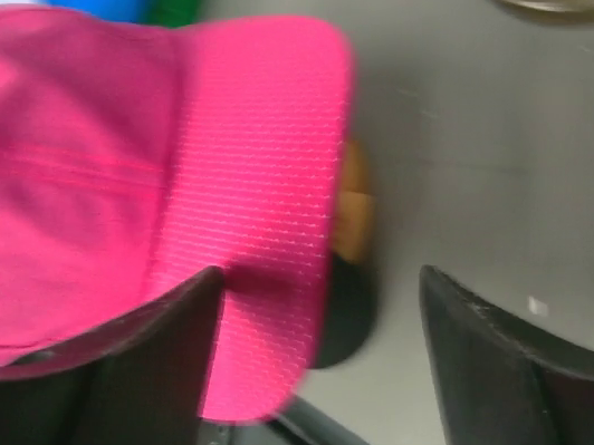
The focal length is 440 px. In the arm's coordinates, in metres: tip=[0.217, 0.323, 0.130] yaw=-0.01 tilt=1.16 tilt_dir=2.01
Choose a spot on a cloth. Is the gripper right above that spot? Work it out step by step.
Cloth: pixel (147, 155)
Going straight down, the gripper lands at: (321, 274)
Error right in the image ~ -0.057 m
Error up in the image ~ 0.044 m
Image right, in the arm's axes = (cos(yaw), sin(yaw)) = (cos(-0.01), sin(-0.01)) = (1.000, -0.010)
Image up, in the arm's axes = (-sin(yaw), cos(yaw)) = (0.010, 1.000)
Move = error right * image right + error up * image up = -0.057 * (1.000, -0.010) + 0.044 * (0.010, 1.000) = (-0.057, 0.045) m
Target = tip + move = (0.217, 0.323) + (-0.057, 0.045) = (0.160, 0.368) m
Distance to move = sqrt((-0.057)**2 + 0.045**2) = 0.073 m
Lined up (within 0.02 m)? 0.073 >= 0.02, so no
